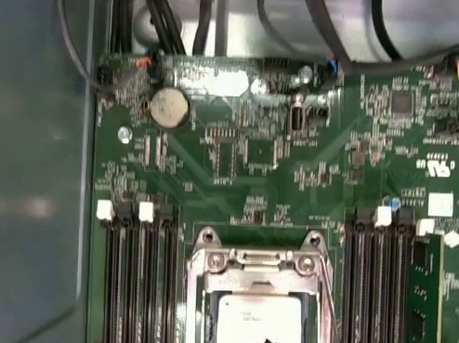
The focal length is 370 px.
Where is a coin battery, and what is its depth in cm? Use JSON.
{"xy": [168, 107], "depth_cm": 19.0}
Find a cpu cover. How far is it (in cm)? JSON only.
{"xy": [255, 265], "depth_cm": 18.8}
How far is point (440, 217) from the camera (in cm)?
19.4
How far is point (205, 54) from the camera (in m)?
0.211
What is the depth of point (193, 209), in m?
0.195
